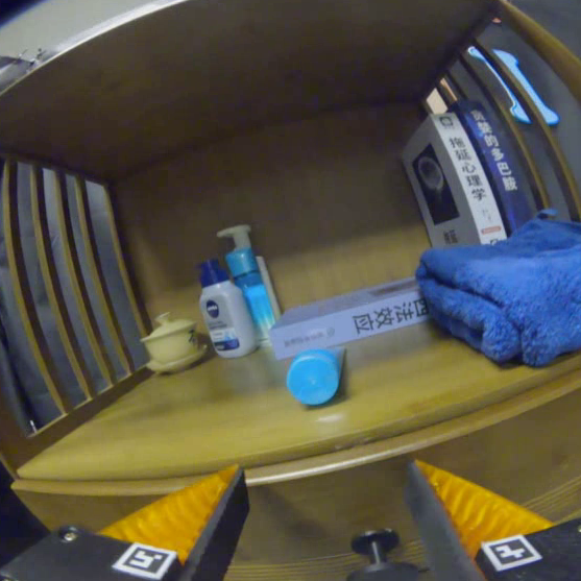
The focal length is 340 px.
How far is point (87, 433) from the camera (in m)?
0.244
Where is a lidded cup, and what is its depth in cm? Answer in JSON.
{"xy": [172, 340], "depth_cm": 40.0}
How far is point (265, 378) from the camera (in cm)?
28.6
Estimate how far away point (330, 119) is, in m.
0.416
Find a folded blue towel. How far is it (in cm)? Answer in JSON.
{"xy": [548, 288], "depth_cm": 14.5}
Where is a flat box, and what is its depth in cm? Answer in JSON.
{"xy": [347, 316], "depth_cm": 32.5}
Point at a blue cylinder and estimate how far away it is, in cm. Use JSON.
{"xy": [316, 376], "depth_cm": 18.9}
